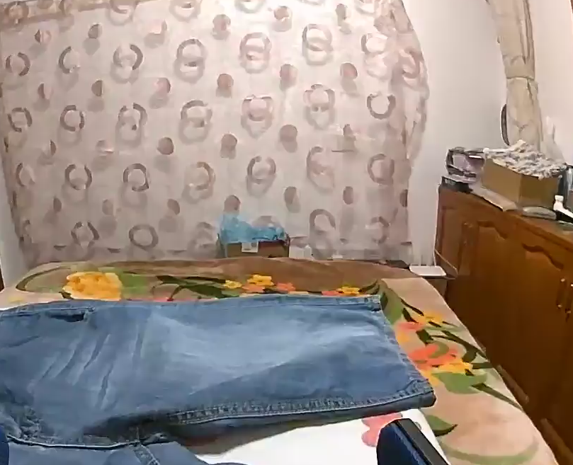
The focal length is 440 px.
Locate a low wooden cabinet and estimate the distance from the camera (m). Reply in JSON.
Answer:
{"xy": [551, 282], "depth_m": 1.360}

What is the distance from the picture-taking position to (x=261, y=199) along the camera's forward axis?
228.3 cm

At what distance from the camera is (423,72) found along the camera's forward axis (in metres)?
2.197

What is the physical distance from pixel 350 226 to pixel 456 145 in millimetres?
732

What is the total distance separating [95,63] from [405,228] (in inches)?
70.41

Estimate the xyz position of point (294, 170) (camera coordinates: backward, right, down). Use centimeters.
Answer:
(-226.8, 4.5, -30.7)

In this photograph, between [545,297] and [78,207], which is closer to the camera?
[545,297]

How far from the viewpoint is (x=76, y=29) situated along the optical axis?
2077 mm

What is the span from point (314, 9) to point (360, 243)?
1216 mm

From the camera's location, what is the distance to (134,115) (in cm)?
218.0

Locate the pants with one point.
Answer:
[168,381]

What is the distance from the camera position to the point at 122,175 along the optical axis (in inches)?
87.57

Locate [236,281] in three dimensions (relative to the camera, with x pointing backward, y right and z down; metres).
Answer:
(-1.324, -0.147, 0.143)

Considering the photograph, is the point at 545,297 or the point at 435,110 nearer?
the point at 545,297

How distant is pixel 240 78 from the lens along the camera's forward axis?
2192 mm

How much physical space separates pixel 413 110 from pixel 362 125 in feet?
0.943

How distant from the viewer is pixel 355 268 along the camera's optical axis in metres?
1.559

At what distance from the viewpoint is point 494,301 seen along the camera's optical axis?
68.10 inches

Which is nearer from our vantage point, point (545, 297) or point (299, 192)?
point (545, 297)
